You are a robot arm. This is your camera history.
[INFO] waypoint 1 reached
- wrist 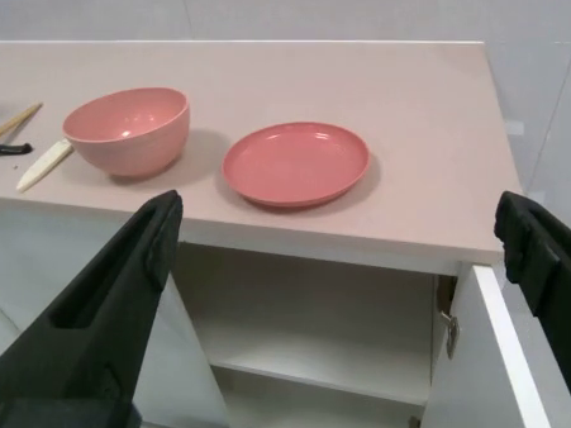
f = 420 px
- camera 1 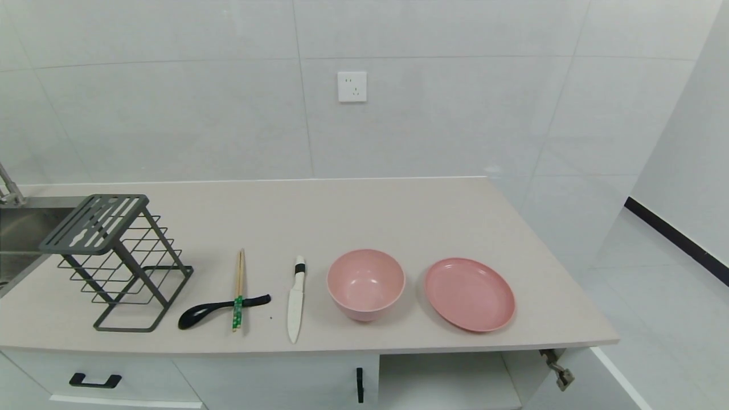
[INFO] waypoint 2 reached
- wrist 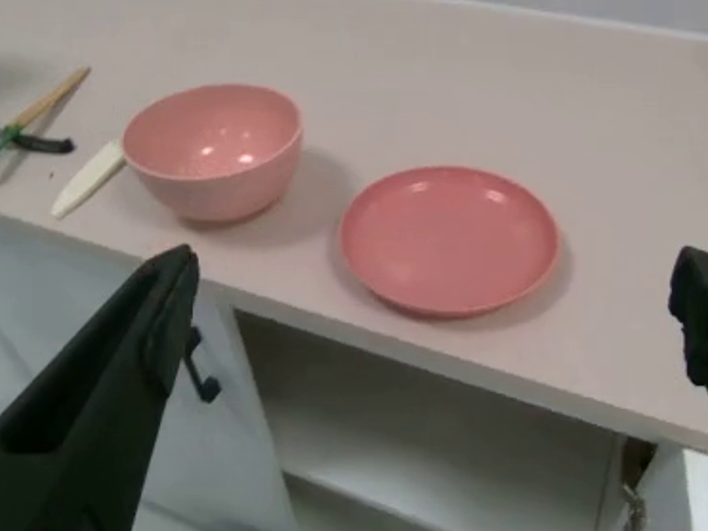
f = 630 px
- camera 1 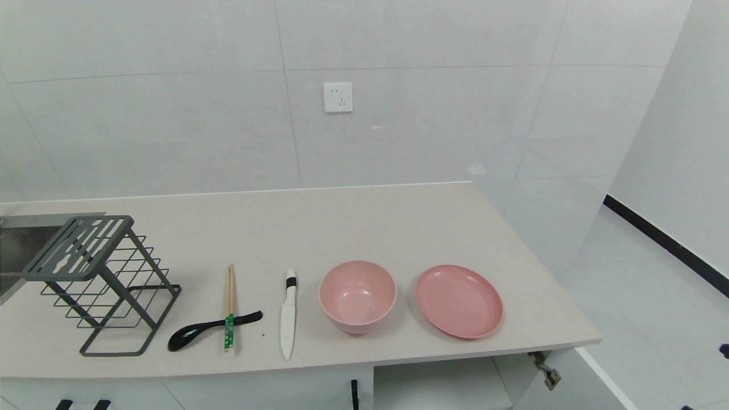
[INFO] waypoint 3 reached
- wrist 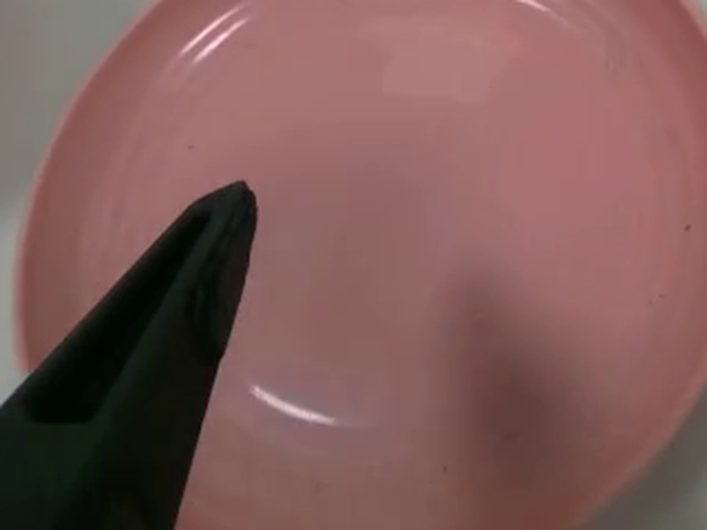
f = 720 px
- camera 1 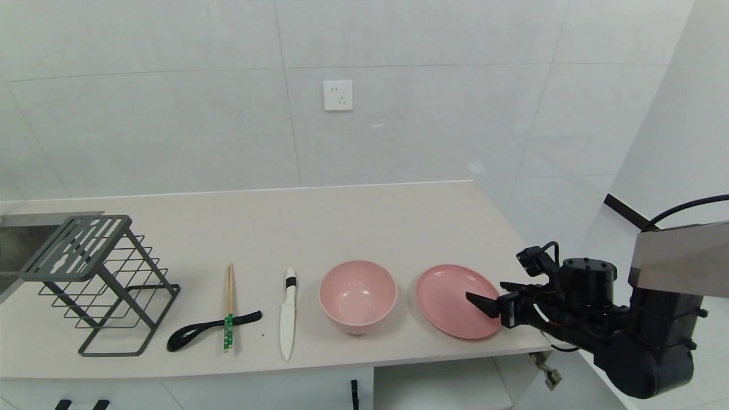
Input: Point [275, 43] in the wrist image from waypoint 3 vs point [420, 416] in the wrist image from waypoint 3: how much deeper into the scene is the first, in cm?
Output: 4.3 cm
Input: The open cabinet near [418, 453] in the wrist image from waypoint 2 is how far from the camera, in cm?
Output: 76.7 cm
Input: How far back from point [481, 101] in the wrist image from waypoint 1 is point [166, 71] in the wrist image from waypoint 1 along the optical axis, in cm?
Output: 23.0 cm
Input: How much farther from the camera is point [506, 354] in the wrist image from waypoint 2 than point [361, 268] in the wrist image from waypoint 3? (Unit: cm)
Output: 23.5 cm
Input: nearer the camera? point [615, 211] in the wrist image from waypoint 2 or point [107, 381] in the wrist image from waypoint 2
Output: point [107, 381] in the wrist image from waypoint 2
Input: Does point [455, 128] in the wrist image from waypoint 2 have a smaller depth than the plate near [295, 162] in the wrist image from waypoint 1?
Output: no
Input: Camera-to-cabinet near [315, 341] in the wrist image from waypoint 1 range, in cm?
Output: 72.6 cm
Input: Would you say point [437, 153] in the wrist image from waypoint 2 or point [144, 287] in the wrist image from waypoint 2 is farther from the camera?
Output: point [437, 153] in the wrist image from waypoint 2
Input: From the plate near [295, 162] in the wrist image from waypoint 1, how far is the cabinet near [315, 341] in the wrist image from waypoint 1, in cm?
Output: 36.2 cm
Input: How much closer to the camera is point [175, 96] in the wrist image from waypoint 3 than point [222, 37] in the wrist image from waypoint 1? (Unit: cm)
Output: 72.3 cm
